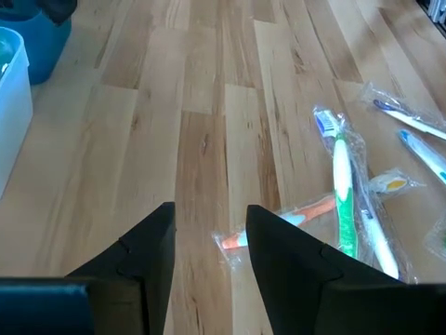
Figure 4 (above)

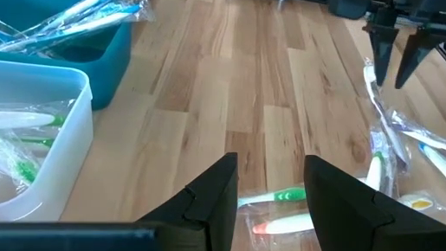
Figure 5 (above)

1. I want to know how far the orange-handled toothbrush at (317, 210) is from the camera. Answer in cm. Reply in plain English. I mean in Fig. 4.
I'd say 25.3 centimeters.
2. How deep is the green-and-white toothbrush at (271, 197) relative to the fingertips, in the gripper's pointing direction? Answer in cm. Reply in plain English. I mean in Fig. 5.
12.5 centimeters forward.
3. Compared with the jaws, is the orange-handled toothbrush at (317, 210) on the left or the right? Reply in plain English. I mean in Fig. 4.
right
